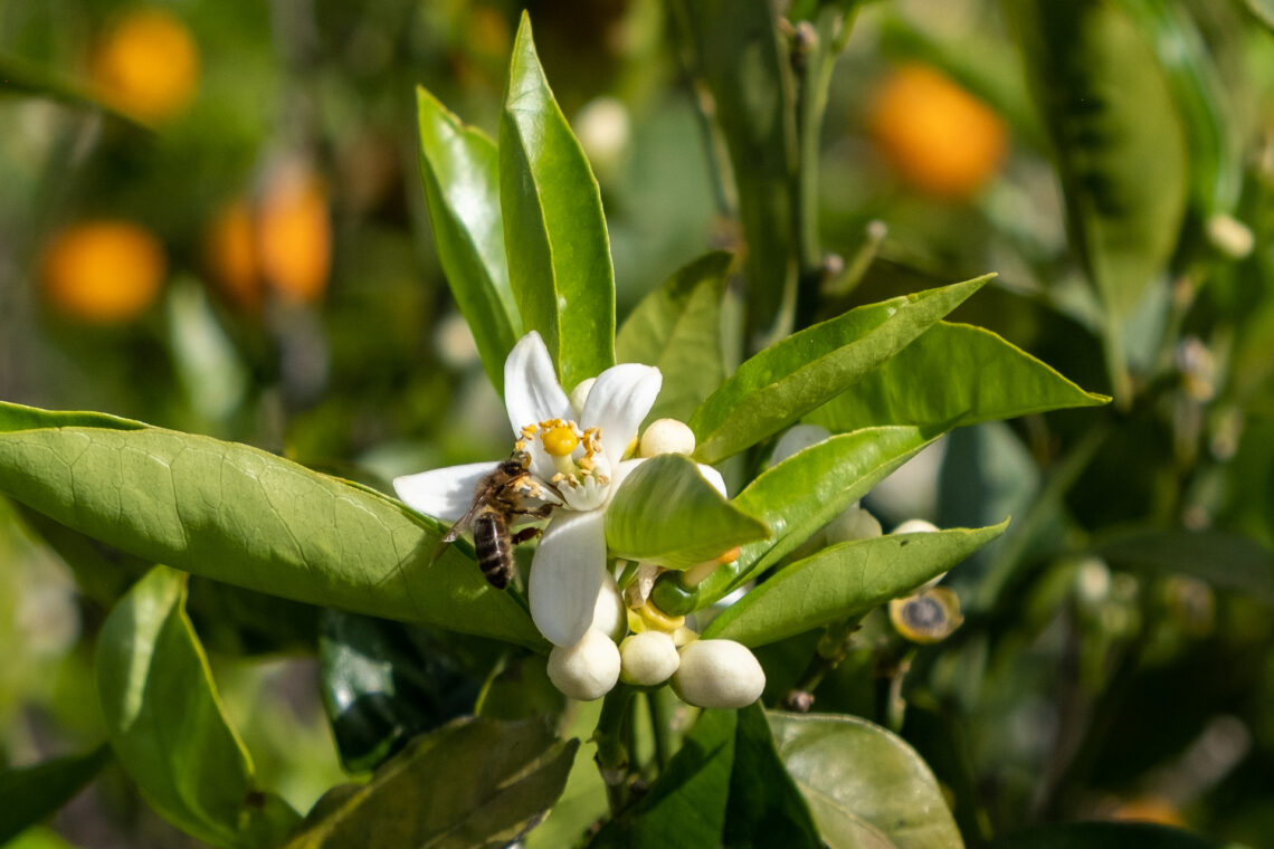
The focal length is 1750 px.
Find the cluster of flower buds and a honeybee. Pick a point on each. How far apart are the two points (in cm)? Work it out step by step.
Cluster of flower buds: at (655, 632), depth ≈ 17.4 cm
Honeybee: at (502, 516), depth ≈ 17.8 cm
Offset across the image ≈ 1.9 cm
Depth offset = 17.8 - 17.4 = 0.4 cm
Straight-line distance = sqrt(offset across the image^2 + depth offset^2) = sqrt(1.9^2 + 0.4^2) = 1.9 cm
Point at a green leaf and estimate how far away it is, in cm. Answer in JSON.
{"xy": [553, 225], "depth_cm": 18.3}
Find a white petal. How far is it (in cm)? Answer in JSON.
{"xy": [569, 575], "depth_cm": 16.8}
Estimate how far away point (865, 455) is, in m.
0.175
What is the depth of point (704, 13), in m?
0.221
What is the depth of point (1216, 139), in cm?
25.8
